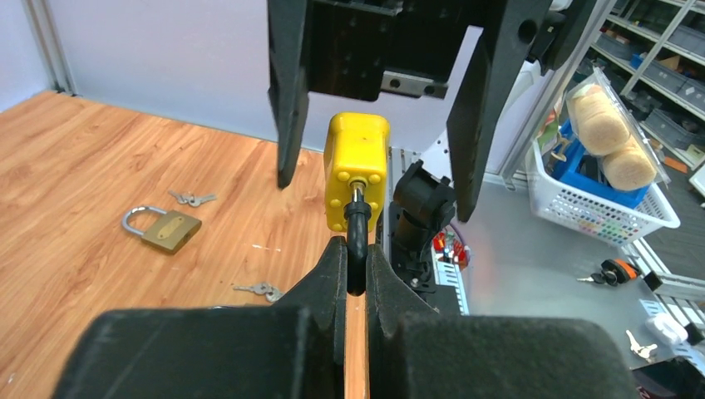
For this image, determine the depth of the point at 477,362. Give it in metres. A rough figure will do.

0.03m

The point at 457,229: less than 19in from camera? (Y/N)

N

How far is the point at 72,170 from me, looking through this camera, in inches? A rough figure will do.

22in

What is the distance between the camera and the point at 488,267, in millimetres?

609mm

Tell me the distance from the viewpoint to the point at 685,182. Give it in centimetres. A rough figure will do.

316cm

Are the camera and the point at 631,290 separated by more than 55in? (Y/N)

N

